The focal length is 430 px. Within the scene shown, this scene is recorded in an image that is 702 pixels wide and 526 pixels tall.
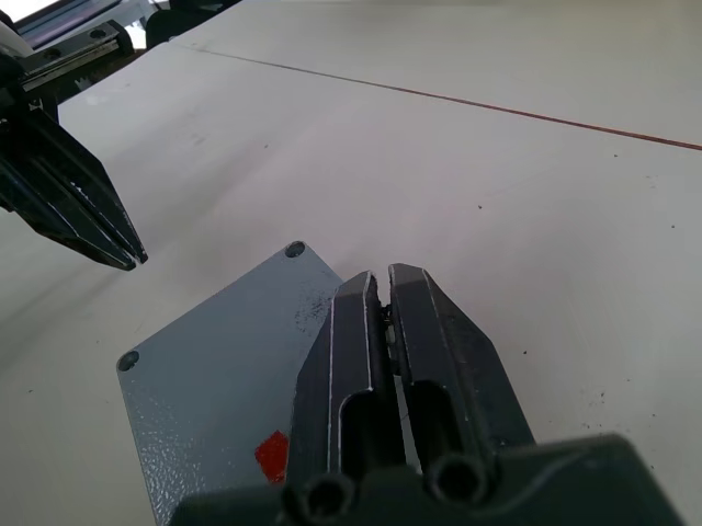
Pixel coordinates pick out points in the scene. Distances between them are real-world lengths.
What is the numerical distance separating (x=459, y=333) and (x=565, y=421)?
105 mm

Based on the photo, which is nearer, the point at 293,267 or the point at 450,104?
the point at 293,267

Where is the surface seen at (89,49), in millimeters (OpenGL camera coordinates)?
(-105, 85, -163)

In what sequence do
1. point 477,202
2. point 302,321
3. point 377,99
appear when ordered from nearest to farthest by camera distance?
point 302,321 → point 477,202 → point 377,99

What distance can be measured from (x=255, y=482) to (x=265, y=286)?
0.187ft

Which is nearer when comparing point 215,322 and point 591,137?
point 215,322

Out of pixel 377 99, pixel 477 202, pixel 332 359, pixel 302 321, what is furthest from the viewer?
pixel 377 99

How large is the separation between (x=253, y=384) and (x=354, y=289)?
0.118ft

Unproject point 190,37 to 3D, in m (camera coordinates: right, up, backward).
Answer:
(-0.231, 0.317, -0.584)

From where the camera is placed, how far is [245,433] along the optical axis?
0.333ft

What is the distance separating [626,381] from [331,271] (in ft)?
0.39

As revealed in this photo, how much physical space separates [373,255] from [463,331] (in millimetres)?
150

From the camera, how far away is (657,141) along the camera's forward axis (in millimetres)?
231

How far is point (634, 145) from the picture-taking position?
0.24 metres

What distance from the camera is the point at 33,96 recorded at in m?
0.15

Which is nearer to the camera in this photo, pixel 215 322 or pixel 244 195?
pixel 215 322

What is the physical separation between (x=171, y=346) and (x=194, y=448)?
0.03 m

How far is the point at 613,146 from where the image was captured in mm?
237

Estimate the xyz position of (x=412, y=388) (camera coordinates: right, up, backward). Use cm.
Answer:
(0.9, -1.9, -6.4)

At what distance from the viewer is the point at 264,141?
336 mm

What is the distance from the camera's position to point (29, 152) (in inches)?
5.81

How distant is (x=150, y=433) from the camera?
10.3 cm

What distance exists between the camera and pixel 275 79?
42.3 centimetres
